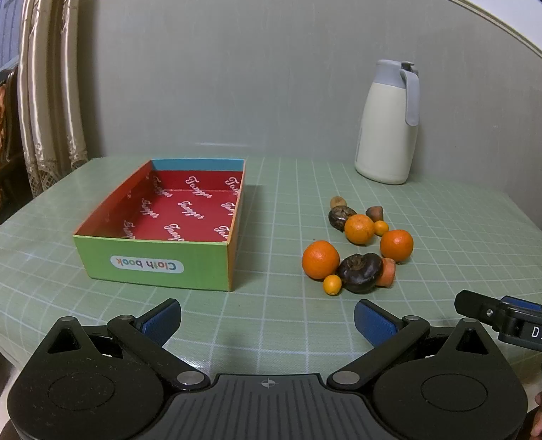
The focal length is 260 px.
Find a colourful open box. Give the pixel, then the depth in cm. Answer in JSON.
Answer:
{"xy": [151, 266], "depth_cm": 22.8}

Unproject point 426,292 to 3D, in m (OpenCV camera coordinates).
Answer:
(0.177, 0.079, 0.256)

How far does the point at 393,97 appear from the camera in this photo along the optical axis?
0.445m

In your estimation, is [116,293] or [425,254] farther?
[425,254]

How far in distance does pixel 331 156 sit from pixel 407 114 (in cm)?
25.7

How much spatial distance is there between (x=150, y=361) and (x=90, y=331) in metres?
0.037

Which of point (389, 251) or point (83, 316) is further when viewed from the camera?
point (389, 251)

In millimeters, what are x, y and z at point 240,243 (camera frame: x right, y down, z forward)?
(-37, 29, 323)

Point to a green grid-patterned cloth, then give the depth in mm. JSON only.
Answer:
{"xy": [269, 191], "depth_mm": 463}

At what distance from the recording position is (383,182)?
533 millimetres

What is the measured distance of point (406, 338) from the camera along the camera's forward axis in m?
0.076

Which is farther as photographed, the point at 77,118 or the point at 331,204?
the point at 77,118

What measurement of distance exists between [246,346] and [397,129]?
48.0 centimetres

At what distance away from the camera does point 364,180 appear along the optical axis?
542mm

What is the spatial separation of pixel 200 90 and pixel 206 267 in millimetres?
534

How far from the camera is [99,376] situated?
4.9 cm

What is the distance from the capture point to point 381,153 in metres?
0.505

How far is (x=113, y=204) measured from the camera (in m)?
0.298

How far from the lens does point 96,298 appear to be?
0.217m
